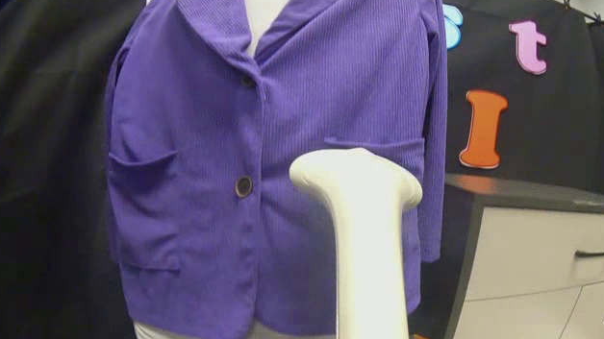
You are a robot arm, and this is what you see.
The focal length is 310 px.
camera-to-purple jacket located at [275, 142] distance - 13 in
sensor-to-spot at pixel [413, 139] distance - 13 in
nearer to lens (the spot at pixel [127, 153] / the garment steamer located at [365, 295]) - The garment steamer located at [365, 295]
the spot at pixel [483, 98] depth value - 37 in
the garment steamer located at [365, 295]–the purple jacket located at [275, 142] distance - 9 in
